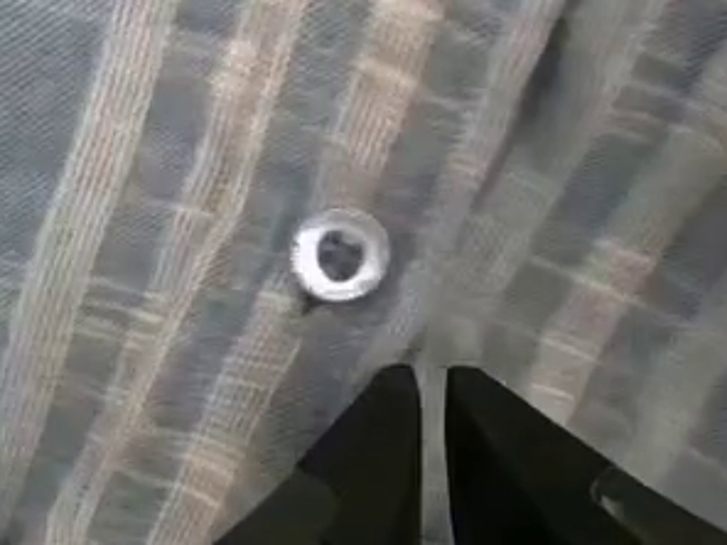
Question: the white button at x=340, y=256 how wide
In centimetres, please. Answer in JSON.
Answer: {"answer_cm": 1.3}

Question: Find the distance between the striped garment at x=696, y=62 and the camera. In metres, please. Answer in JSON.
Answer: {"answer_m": 0.102}

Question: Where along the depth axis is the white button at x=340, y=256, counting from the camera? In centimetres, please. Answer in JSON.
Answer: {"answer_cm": 10.9}

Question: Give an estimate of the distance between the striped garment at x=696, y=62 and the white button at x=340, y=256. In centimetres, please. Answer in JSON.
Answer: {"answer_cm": 5.3}

